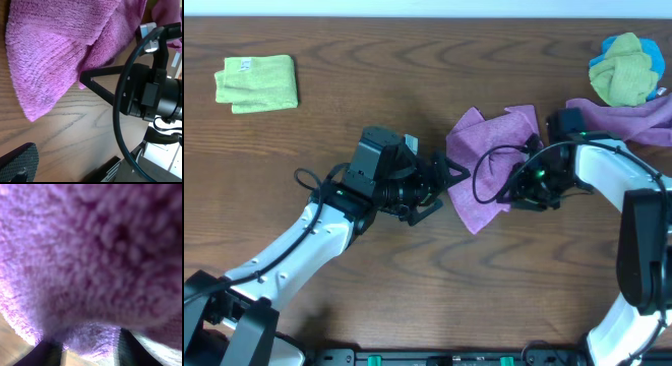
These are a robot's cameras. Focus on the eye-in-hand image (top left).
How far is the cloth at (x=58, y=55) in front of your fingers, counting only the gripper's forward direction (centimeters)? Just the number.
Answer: 12
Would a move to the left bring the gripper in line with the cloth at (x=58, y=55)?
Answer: yes
